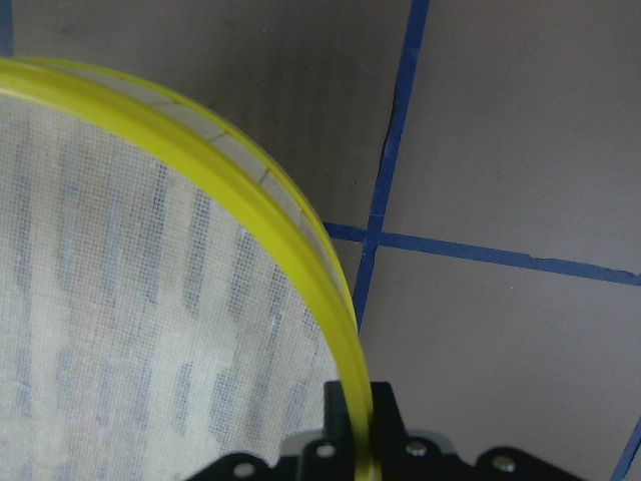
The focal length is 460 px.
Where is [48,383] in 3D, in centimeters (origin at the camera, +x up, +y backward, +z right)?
(-5.6, -17.6, -10.6)

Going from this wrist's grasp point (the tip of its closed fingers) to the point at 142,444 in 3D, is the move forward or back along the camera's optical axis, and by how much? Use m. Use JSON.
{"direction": "forward", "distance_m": 0.025}

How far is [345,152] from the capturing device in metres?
0.29

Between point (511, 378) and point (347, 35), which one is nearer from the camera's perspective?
point (347, 35)

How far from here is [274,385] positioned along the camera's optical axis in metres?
0.17

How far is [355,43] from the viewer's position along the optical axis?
0.27 m

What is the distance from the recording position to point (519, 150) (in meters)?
0.29

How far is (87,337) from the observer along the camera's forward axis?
0.17 metres

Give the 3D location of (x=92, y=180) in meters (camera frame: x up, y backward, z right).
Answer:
(0.018, -0.147, -0.074)

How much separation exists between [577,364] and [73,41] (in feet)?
1.31

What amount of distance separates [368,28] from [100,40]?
15.7cm

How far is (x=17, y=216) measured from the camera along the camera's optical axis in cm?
15.2

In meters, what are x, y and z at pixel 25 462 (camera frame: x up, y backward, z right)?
(-0.091, -0.186, -0.122)

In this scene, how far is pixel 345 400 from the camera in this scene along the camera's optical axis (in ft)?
0.47

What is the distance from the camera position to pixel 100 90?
0.365 feet

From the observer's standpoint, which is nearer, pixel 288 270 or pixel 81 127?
pixel 288 270

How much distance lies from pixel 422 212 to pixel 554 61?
11.8cm

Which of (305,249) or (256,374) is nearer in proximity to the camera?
(305,249)

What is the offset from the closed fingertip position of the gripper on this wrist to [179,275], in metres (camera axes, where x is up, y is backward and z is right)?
(0.047, -0.001, -0.062)

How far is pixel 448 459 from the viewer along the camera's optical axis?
0.11 m

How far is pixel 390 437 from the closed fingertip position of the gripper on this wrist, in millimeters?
40

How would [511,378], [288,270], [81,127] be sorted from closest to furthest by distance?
[288,270] < [81,127] < [511,378]

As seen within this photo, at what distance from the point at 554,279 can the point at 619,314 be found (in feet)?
0.19

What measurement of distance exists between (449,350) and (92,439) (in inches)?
9.34

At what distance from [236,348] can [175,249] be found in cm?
4.2

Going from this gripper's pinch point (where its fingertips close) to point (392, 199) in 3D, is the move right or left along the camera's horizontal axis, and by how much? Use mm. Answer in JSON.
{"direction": "right", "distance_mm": 32}

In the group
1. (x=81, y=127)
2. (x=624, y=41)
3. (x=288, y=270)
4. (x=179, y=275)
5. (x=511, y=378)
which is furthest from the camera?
(x=511, y=378)
